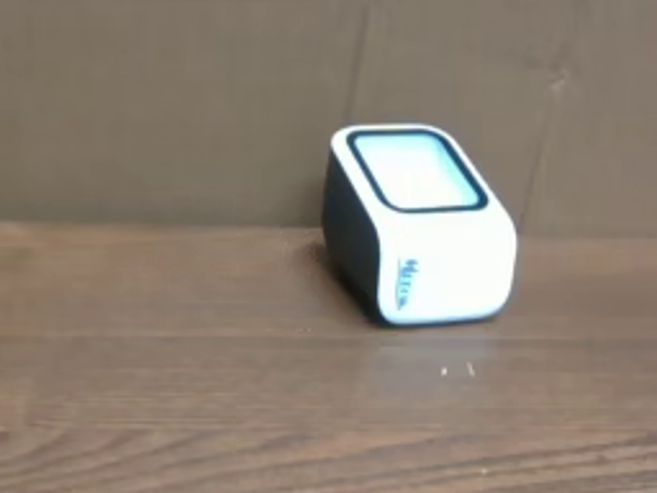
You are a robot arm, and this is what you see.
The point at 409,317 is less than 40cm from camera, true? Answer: no
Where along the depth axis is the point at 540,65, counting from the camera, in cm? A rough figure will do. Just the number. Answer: 64
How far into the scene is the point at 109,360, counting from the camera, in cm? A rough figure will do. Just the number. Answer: 44
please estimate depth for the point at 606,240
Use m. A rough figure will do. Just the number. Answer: 0.69
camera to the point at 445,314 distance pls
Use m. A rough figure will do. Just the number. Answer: 0.52
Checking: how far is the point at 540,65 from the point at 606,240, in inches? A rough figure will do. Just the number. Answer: 6
